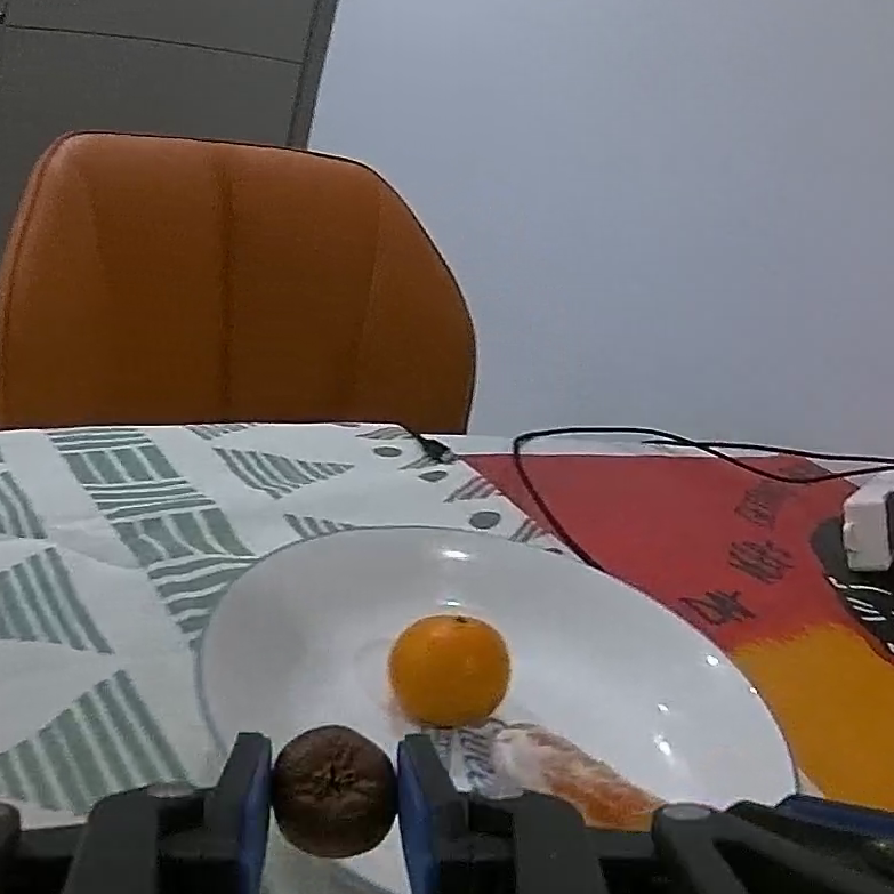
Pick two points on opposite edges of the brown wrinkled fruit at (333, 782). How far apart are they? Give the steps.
True size ≈ 2.2 cm
Edge pixels: (333, 726), (333, 858)
Size in pixels = 858 - 726 = 132 px
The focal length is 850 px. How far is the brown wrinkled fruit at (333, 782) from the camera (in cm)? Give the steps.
Distance from the camera = focal length * true size / size in pixels = 850 * 2.2 / 132 = 14.2 cm
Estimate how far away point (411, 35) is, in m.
1.294
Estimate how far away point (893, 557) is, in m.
0.524
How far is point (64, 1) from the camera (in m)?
1.248
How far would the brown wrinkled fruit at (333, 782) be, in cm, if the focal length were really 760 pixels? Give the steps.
Distance from the camera = focal length * true size / size in pixels = 760 * 2.2 / 132 = 12.7 cm
